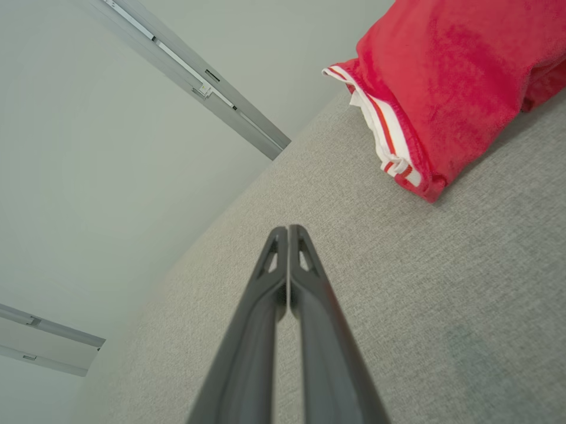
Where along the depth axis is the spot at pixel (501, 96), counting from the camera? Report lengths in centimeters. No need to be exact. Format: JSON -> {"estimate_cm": 16}
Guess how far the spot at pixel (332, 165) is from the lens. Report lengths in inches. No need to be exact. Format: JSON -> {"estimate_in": 12}
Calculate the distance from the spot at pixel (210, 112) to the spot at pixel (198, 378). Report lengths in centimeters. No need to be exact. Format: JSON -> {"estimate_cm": 57}
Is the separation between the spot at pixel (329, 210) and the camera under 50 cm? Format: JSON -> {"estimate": true}
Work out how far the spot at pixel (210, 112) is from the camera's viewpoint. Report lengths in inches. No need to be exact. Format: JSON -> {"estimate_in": 27}
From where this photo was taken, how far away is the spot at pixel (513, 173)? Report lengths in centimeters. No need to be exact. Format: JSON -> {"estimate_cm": 17}
